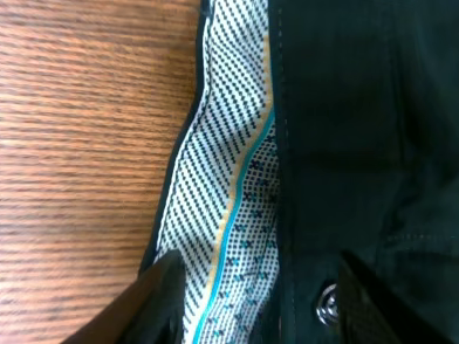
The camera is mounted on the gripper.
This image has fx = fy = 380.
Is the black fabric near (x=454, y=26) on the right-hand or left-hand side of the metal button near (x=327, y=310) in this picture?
Right.
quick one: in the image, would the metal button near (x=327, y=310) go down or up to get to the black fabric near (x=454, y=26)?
Up.
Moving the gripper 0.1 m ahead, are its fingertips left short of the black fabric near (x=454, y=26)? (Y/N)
N.
